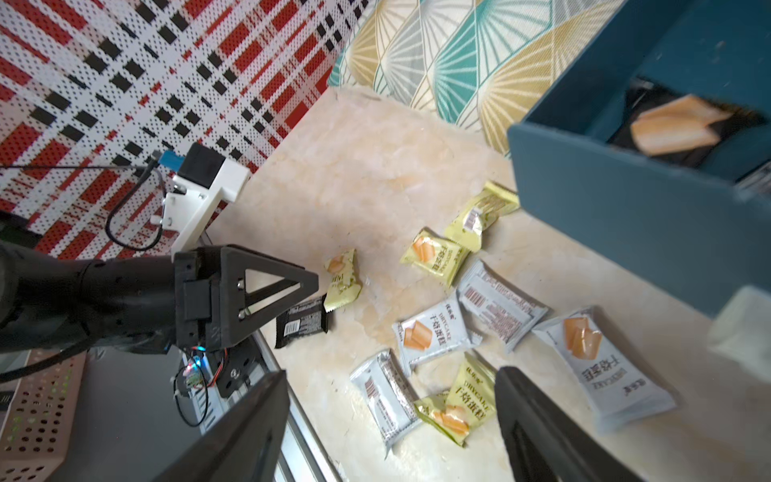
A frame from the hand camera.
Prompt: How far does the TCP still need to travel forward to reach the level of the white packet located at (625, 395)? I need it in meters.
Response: 0.071 meters

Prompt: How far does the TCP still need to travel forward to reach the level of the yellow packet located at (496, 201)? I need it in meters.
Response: 0.227 meters

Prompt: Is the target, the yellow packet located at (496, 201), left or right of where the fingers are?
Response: right

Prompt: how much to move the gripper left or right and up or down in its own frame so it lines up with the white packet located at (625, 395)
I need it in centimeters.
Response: 17.8 centimeters right / 10.3 centimeters down

